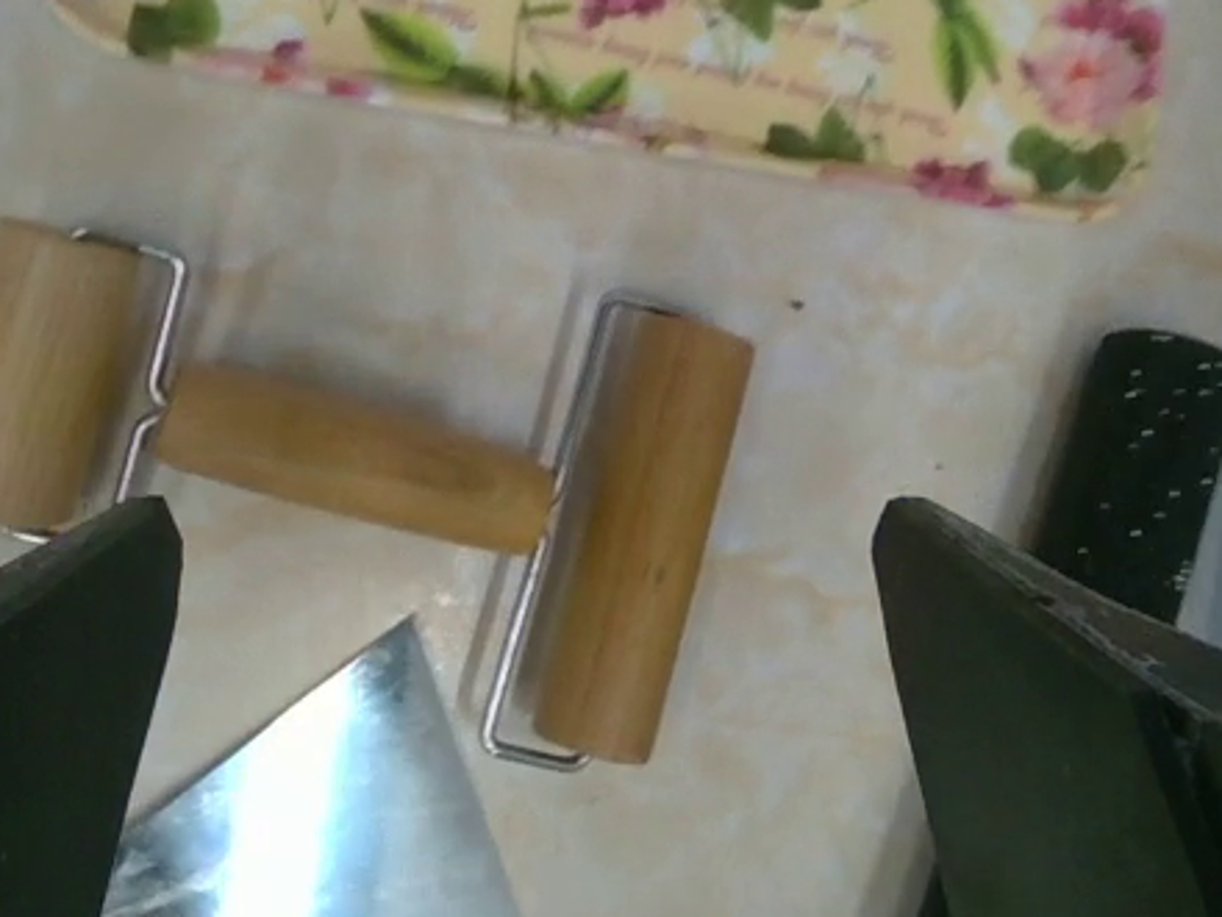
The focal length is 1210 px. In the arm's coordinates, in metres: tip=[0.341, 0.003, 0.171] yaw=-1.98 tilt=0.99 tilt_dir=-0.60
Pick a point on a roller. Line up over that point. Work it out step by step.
Roller: pixel (259, 432)
Spot straight below the gripper: (384, 496)
Gap right in the image ≈ -0.027 m
Gap up in the image ≈ 0.014 m
Image right, in the arm's axes = (cos(yaw), sin(yaw)) = (cos(-1.98), sin(-1.98)) = (-0.398, -0.917)
Image up, in the arm's axes = (-sin(yaw), cos(yaw)) = (0.917, -0.398)
Move = gap right × image right + gap up × image up = -0.027 × (-0.398, -0.917) + 0.014 × (0.917, -0.398) = (0.024, 0.019) m
New position = tip + move = (0.341, 0.003) + (0.024, 0.019) = (0.365, 0.022) m
Distance to move = √(0.024² + 0.019²) = 0.031 m
Lined up already (within 0.02 m)? 0.031 ≥ 0.02, so no
